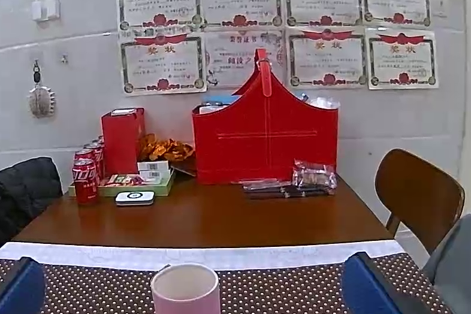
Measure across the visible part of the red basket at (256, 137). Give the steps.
Real size ≈ 40.3 cm
Edge pixels: (192, 119), (336, 109)
Apparent size = √((336 − 192)² + (119 − 109)²) = 144 px
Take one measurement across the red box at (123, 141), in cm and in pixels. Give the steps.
Real size ≈ 11.6 cm
Edge pixels: (104, 143), (141, 140)
Apparent size = √((141 − 104)² + (143 − 140)²) = 37 px
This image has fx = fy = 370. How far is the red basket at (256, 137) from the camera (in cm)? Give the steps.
Distance = focal length × real size ÷ apparent size = 370 × 40.3 ÷ 144 = 103.5 cm
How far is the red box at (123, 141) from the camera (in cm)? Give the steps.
Distance = focal length × real size ÷ apparent size = 370 × 11.6 ÷ 37 = 116.0 cm
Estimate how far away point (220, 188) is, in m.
1.02
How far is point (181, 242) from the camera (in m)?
0.73
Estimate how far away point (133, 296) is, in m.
0.56
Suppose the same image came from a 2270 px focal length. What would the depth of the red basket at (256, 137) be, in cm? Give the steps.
Distance = focal length × real size ÷ apparent size = 2270 × 40.3 ÷ 144 = 635.3 cm
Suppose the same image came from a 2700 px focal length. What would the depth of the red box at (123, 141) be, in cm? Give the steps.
Distance = focal length × real size ÷ apparent size = 2700 × 11.6 ÷ 37 = 846.5 cm
